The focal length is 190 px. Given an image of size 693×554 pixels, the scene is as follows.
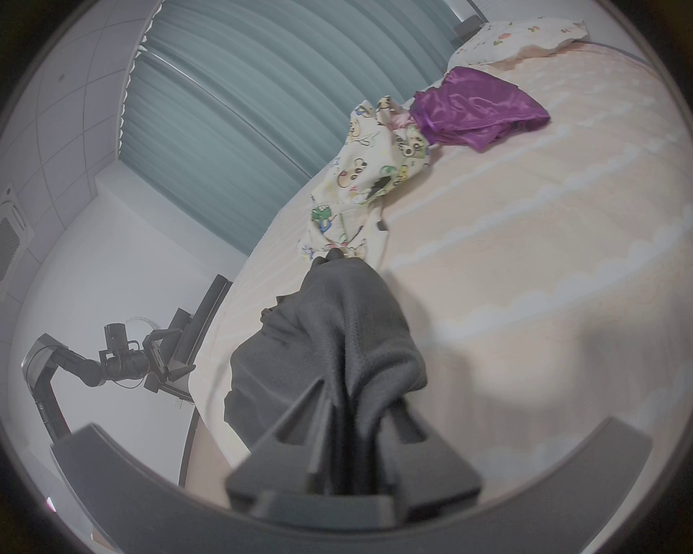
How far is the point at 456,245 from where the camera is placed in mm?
136

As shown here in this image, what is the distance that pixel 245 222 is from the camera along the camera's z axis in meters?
2.053

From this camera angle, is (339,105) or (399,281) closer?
(399,281)

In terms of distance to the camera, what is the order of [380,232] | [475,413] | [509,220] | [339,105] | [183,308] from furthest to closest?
1. [183,308]
2. [339,105]
3. [380,232]
4. [509,220]
5. [475,413]

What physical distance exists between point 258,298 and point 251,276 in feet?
0.995

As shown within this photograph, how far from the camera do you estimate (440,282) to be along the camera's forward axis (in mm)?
130

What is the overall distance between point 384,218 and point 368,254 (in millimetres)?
65

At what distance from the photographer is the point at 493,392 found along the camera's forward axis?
6.9cm

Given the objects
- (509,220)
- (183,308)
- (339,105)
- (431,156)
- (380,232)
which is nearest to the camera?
(509,220)

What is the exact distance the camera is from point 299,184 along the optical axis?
161.5 centimetres

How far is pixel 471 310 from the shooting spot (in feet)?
0.336

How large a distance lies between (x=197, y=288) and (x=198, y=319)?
0.473m

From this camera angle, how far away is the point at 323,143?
4.272ft

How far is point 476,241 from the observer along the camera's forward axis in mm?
123

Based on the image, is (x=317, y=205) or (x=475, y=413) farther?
(x=317, y=205)

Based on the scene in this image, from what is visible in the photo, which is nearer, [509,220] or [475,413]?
[475,413]

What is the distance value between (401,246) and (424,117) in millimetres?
211

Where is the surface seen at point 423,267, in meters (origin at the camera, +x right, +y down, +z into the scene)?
(0.065, -0.009, 0.150)

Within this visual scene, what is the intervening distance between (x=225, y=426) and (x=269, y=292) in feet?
0.930

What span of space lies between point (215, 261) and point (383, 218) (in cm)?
266.0

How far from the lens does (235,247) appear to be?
2432 mm

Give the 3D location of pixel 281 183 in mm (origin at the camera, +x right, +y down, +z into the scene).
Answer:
(-617, -903, 1620)

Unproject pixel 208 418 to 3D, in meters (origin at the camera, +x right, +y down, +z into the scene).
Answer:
(-0.309, 0.317, 0.297)
